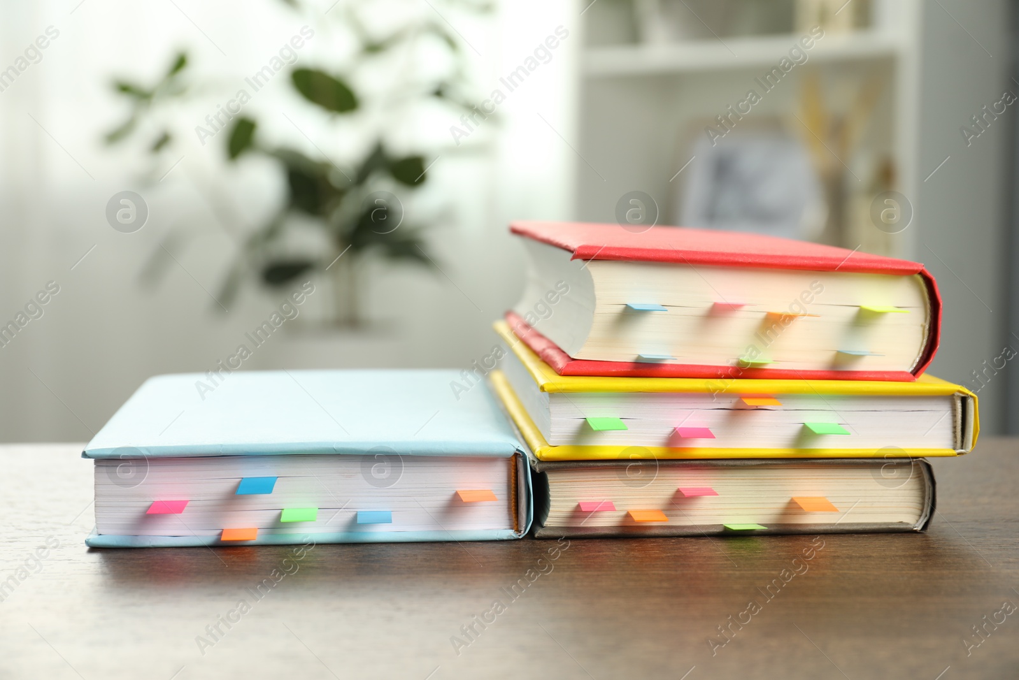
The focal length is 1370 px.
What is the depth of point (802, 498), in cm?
46.0
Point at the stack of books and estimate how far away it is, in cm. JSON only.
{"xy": [726, 385], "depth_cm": 44.6}
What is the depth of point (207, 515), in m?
0.441
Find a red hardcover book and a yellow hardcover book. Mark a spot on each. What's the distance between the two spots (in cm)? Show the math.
Red hardcover book: at (718, 304), depth: about 44.7 cm
Yellow hardcover book: at (731, 415), depth: about 45.2 cm
Gap in the image plane: about 3.7 cm
Depth gap = 45.2 - 44.7 = 0.5 cm
Straight-line distance = sqrt(gap in the image plane^2 + depth gap^2) = sqrt(3.7^2 + 0.5^2) = 3.7 cm
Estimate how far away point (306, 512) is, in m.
0.442
